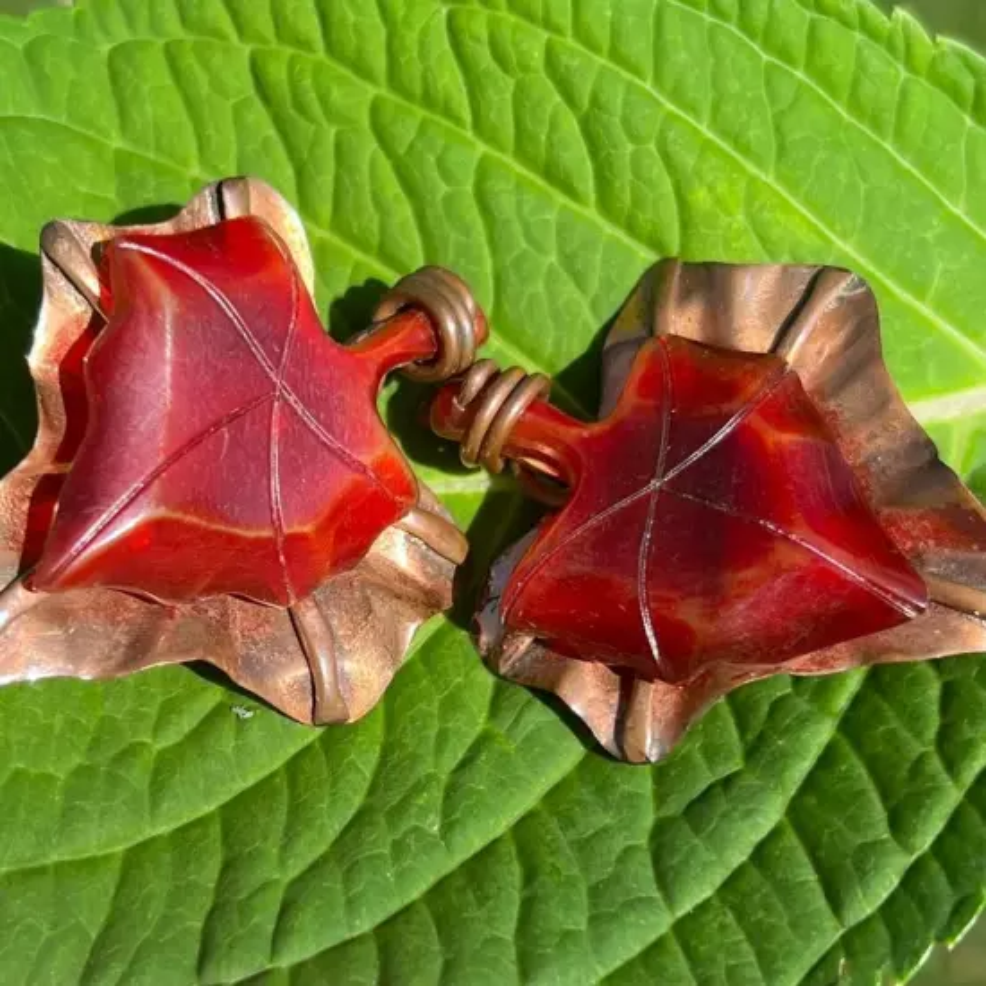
Operator: what's the real distance pixel 397,216 to the dark red resin seen at 698,522
(in centimetres)
Robot: 4.4 centimeters
Operator: So how far is pixel 2,345 from the copper wire loop seen at 443,318 (centimetres)?
Robot: 4.2 centimeters
Operator: how far is it pixel 36,199 to pixel 79,791
(in centimetres)
Robot: 5.4 centimeters
